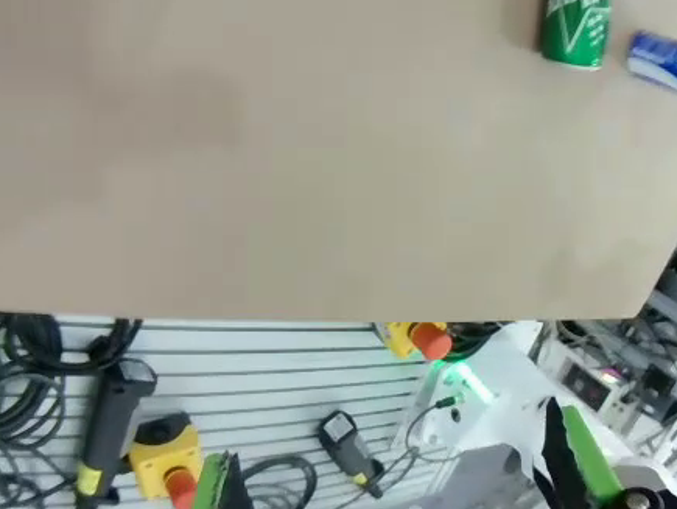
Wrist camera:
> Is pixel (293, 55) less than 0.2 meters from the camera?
no
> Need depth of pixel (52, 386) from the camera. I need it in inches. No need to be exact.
19 inches or so.
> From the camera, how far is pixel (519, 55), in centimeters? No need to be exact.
47 centimeters, roughly.
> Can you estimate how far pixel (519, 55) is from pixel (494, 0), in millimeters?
About 70 millimeters, straight-line.
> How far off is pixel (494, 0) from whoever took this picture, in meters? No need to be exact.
It's 0.42 meters away.
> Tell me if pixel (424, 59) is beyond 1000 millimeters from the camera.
no
